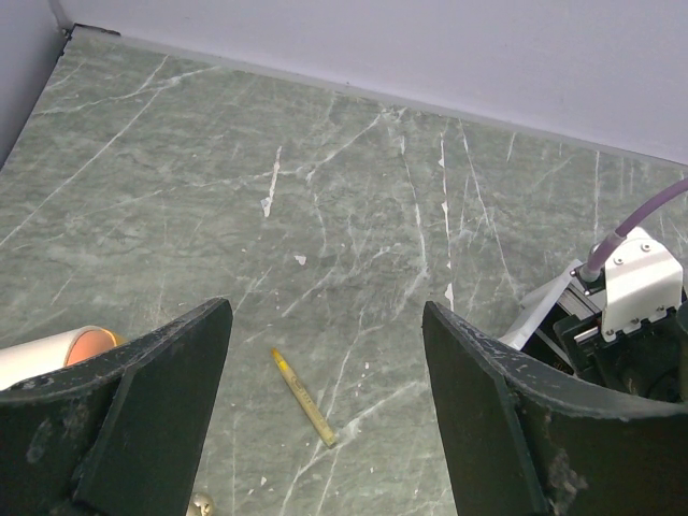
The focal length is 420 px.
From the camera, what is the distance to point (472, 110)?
0.637 m

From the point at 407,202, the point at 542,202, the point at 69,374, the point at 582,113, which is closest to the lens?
the point at 69,374

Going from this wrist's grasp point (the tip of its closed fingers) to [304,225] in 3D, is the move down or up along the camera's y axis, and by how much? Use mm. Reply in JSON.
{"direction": "up", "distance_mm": 60}

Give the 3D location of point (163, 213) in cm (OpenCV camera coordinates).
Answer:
(-19.6, -5.2, 45.9)

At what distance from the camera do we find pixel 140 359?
9.1cm

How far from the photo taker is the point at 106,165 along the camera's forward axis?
468 mm

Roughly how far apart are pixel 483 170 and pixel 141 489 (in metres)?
0.588

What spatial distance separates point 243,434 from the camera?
15.08 inches

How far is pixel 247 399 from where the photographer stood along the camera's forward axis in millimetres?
397

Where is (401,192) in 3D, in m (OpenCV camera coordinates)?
(0.076, -0.087, 0.544)

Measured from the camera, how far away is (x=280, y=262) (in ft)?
1.524

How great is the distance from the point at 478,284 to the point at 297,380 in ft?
0.817

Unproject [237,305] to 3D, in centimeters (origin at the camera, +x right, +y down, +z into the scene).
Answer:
(-10.9, 4.6, 43.3)

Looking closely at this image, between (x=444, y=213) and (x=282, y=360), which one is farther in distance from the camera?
(x=444, y=213)

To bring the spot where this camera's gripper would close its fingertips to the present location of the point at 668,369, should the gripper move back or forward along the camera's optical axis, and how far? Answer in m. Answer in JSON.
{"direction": "forward", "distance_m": 0.150}

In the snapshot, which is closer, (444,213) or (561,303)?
(561,303)

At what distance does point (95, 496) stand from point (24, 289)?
0.413 meters

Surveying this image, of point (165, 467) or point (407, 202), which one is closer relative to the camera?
point (165, 467)

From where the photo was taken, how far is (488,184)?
1.921ft

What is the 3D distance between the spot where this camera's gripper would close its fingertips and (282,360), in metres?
0.283

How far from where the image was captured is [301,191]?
20.10 inches

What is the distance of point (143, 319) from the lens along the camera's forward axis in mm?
407

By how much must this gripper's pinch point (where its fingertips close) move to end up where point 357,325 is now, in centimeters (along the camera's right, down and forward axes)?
(1.4, 5.0, 30.4)

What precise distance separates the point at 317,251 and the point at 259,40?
0.308 metres

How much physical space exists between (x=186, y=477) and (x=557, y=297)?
405 mm

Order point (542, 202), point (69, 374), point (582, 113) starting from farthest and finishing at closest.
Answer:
point (582, 113)
point (542, 202)
point (69, 374)

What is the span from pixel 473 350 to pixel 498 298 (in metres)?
0.441
